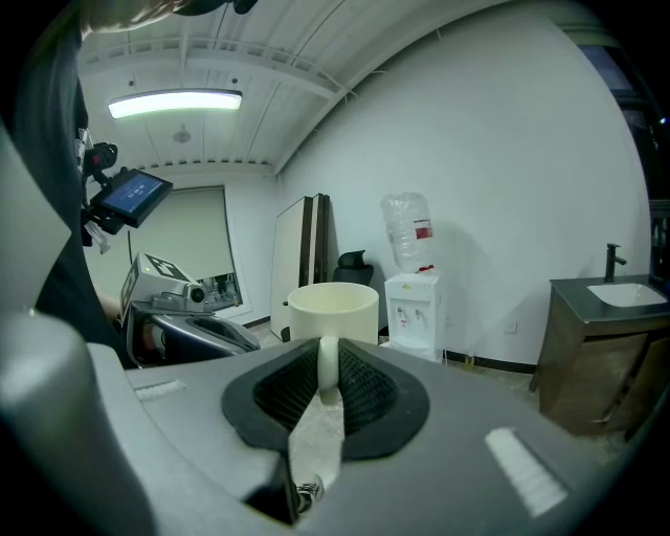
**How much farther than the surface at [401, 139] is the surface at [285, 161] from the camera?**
1.39 m

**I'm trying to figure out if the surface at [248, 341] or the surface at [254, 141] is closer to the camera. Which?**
the surface at [248, 341]

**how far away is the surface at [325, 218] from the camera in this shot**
1.83 m

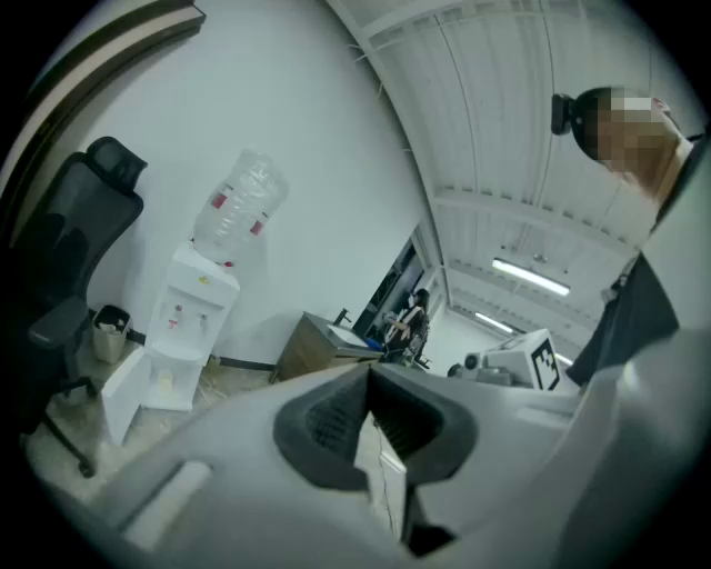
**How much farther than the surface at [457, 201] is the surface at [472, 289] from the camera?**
1.96 m

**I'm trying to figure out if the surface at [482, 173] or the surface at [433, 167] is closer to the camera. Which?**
the surface at [482, 173]

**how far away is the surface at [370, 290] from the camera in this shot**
2.17 m

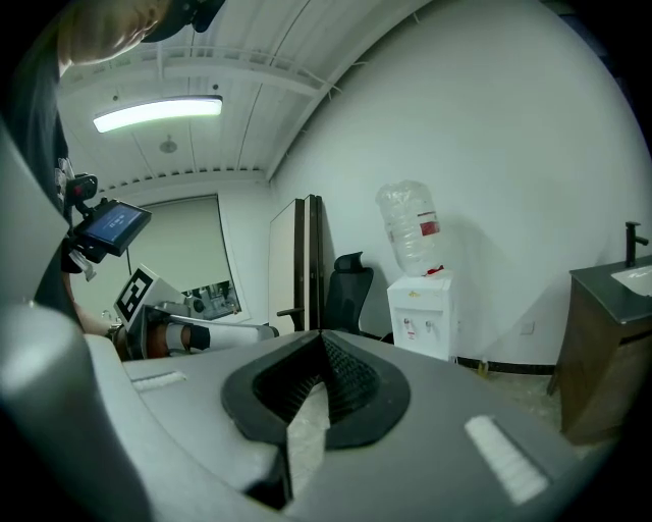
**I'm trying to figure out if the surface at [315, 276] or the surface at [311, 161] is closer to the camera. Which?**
the surface at [315, 276]

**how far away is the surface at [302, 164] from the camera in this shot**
2.06 m

